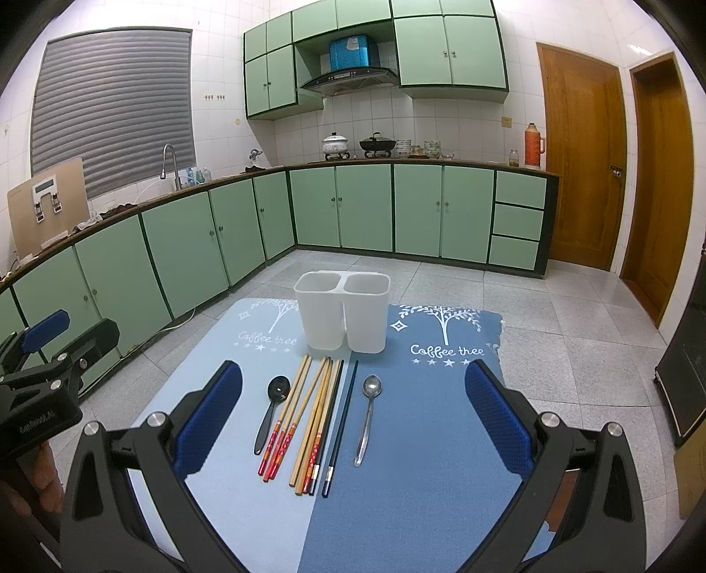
the spot at <424, 469> observed depth - 26 cm
sensor-to-spot at <522, 177> distance - 143 cm
distance to the spot at <530, 345> minus distance to the spot at <336, 308> - 69 cm
